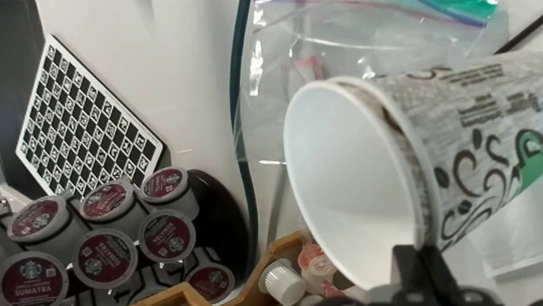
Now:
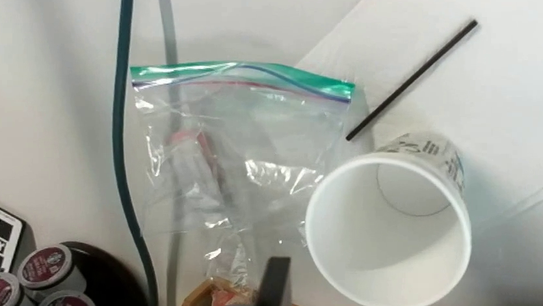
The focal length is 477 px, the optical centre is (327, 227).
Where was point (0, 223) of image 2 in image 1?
[147, 143]
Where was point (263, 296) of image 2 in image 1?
on the gripper
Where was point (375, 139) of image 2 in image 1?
hidden
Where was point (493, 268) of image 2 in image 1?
out of view
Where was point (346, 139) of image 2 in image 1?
hidden
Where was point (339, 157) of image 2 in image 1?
hidden
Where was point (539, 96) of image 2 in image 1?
out of view
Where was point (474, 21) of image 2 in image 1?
out of view
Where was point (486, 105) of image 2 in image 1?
out of view
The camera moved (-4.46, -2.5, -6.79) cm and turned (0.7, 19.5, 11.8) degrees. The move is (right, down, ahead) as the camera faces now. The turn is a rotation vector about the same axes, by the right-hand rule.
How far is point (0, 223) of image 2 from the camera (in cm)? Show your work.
Match in image 1: (147, 143)
Lens distortion: small
Corrected for the turn = (147, 143) rotated by (-0.7, -19.5, -11.8) degrees = (-92, 197)
Shift in x = -92 − 0 = -92 px
Pixels from centre = -92 − 327 = -419 px
Depth = (focal length × move right − pixels from centre × move ahead) ÷ shift = (477 × (-4.46) − (-419) × (-6.79)) ÷ (-92) = (-2127.42 − 2845.01) ÷ (-92) = -4972.43 ÷ (-92) = 54.0 cm
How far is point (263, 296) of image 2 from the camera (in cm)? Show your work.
Match in image 1: it moves with the camera, so can't triangulate
Estimated depth ≈ 13.1 cm
